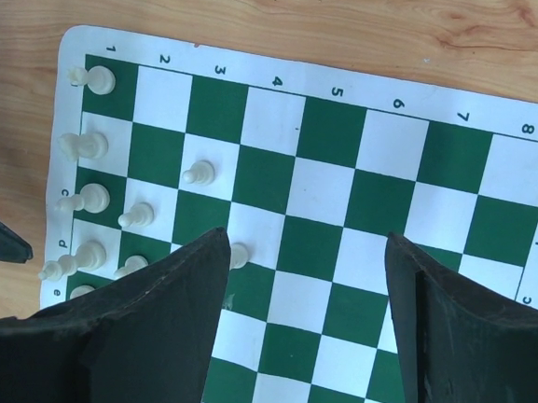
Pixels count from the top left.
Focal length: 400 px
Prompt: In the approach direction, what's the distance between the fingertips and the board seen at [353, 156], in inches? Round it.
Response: 4 in.

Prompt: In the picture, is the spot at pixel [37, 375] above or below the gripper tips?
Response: Below.

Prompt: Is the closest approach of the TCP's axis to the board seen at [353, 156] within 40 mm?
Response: No.

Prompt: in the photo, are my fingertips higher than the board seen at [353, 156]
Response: No.

